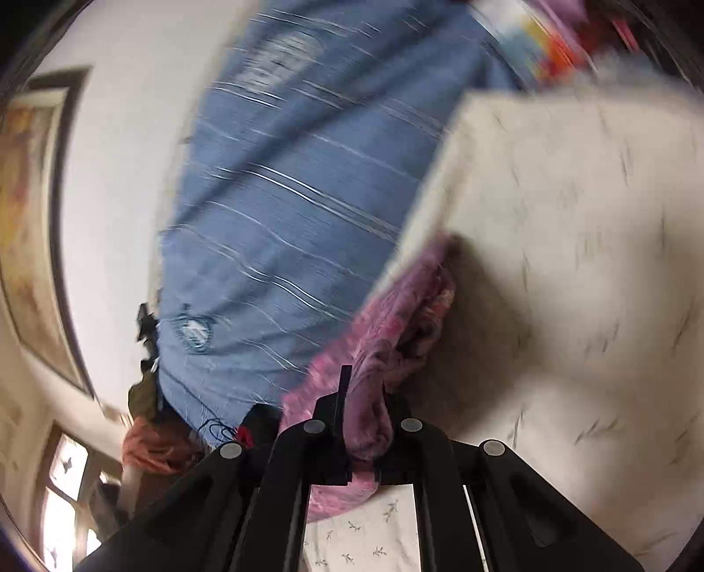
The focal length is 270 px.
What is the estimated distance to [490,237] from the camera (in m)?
0.192

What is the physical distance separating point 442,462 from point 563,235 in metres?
0.147

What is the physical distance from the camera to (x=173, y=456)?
69.3 centimetres

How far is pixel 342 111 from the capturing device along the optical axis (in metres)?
0.285

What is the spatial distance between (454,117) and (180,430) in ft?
3.865

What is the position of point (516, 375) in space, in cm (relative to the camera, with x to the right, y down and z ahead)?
(9.2, 4.3, 13.0)

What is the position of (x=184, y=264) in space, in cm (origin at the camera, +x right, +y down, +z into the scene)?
(-34.2, -7.2, 45.8)

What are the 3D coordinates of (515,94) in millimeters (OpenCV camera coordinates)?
(166, -214, 182)

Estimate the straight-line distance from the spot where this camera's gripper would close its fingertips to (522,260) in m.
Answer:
0.128

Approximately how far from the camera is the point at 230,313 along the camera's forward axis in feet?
1.556

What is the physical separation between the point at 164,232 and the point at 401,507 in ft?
1.975

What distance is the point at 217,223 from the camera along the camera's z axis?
401 millimetres

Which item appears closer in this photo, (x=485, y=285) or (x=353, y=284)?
(x=485, y=285)

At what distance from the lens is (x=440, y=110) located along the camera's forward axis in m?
0.256

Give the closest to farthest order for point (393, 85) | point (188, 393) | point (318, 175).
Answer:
point (393, 85), point (318, 175), point (188, 393)

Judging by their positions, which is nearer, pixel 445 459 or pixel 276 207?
pixel 445 459

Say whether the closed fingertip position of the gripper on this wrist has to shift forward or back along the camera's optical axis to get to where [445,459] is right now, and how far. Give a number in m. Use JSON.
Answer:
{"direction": "back", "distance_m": 0.068}

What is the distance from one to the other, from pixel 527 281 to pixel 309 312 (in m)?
0.336

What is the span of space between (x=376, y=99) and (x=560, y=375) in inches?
13.47

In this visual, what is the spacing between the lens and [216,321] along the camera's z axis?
1.623 ft

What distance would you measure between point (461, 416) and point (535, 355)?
62 millimetres

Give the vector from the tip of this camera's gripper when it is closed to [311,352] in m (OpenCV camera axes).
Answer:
(-0.079, 0.053, 0.332)

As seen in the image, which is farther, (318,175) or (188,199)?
(188,199)

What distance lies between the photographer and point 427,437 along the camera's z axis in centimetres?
7.3

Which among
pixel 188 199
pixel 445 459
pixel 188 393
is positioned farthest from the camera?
pixel 188 393

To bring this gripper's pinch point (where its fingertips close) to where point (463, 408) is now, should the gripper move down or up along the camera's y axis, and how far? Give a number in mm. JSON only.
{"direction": "down", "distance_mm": 34}

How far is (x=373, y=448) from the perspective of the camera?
73 mm
